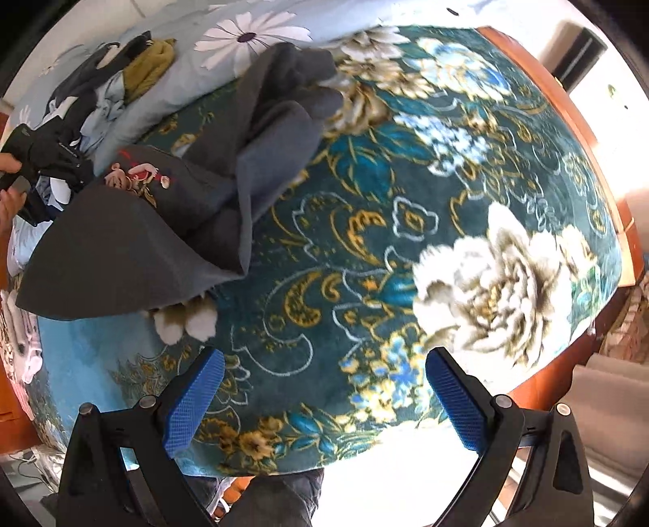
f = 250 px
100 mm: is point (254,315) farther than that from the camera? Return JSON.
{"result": true}
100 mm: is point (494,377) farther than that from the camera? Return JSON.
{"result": true}
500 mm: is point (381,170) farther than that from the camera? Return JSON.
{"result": false}
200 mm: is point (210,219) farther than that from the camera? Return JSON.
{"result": true}
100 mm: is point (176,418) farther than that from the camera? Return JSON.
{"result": false}
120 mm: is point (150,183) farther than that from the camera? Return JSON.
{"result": true}
